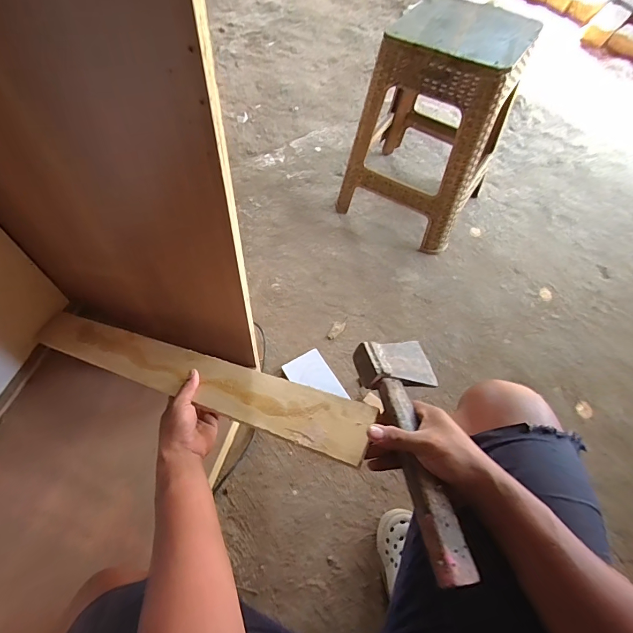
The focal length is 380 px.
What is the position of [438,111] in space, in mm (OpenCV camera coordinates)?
(444, -761, 1436)

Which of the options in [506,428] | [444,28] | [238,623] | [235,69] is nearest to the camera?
[238,623]

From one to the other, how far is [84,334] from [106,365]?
0.362 feet

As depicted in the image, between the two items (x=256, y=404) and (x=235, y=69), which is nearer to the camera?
(x=256, y=404)

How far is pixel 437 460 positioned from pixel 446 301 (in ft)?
2.241

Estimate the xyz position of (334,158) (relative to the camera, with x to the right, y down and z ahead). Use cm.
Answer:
(5.7, -55.1, 132.7)

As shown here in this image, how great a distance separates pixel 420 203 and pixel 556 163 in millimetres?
652

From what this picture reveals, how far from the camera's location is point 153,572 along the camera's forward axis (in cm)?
38.1

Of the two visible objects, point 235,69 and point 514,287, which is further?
point 235,69

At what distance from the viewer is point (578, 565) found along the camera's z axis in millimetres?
375

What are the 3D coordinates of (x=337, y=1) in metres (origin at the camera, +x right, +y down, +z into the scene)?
(0.092, -1.523, 1.833)

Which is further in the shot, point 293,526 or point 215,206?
point 293,526

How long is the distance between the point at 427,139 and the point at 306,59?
0.656 metres

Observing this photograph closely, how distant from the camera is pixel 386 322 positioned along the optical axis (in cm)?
98.0

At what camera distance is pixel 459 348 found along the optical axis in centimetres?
97.8

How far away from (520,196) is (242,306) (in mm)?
1044

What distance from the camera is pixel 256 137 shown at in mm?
1355

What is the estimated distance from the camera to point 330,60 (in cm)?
156.4

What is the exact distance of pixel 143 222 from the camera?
48.2cm

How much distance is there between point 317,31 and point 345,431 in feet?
5.989

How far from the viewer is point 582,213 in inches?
47.59

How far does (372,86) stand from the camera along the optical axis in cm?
88.5

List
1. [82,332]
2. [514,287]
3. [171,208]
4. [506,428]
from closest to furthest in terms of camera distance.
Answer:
[171,208]
[506,428]
[82,332]
[514,287]
